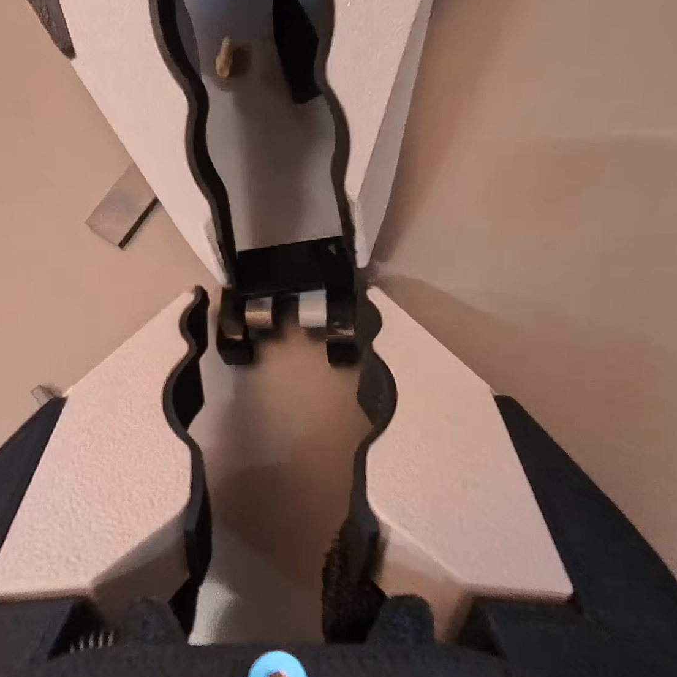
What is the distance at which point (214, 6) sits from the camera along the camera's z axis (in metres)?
0.180

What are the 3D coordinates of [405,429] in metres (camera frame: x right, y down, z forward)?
(0.011, 0.016, 0.087)

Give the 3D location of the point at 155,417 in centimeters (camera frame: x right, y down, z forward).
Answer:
(-3.3, 1.4, 8.4)

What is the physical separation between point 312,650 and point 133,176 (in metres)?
0.159

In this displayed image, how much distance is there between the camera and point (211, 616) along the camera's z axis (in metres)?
0.137

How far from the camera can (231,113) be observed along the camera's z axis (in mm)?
170

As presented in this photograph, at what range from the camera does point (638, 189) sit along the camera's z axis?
160mm

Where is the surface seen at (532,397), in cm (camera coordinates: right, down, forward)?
(5.3, 1.7, 14.8)

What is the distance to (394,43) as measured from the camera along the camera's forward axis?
0.104m

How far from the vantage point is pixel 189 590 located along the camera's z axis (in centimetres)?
13.7

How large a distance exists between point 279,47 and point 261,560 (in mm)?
165

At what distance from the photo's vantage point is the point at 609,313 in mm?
153

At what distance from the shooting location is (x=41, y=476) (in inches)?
2.79

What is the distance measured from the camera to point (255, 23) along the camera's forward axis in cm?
17.8

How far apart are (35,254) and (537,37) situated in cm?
18.4
